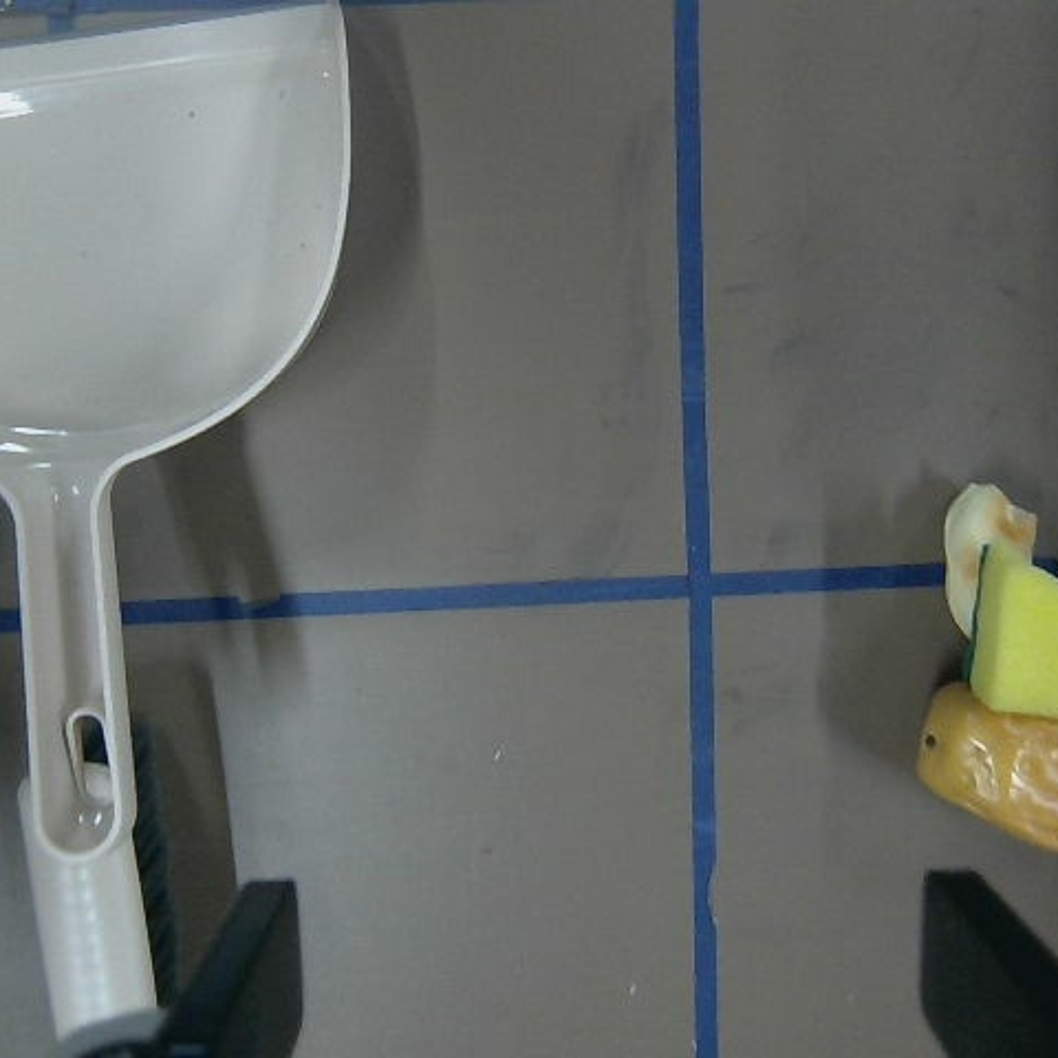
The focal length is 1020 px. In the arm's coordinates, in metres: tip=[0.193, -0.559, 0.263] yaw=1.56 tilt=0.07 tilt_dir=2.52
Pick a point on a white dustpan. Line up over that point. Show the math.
White dustpan: pixel (82, 232)
Spot straight below the gripper: (541, 640)
Gap right in the picture ≈ -0.175 m
Gap up in the picture ≈ 0.167 m
Picture right, in the arm's axes = (cos(yaw), sin(yaw)) = (cos(1.56), sin(1.56)) = (0.011, 1.000)
Picture up, in the arm's axes = (-sin(yaw), cos(yaw)) = (-1.000, 0.011)
Move = gap right × picture right + gap up × picture up = -0.175 × (0.011, 1.000) + 0.167 × (-1.000, 0.011) = (-0.169, -0.173) m
Target = tip + move = (0.193, -0.559) + (-0.169, -0.173) = (0.024, -0.732) m
Length of the move = √((-0.169)² + (-0.173)²) = 0.242 m
Lined up before moving (within 0.02 m)? 0.242 ≥ 0.02, so no
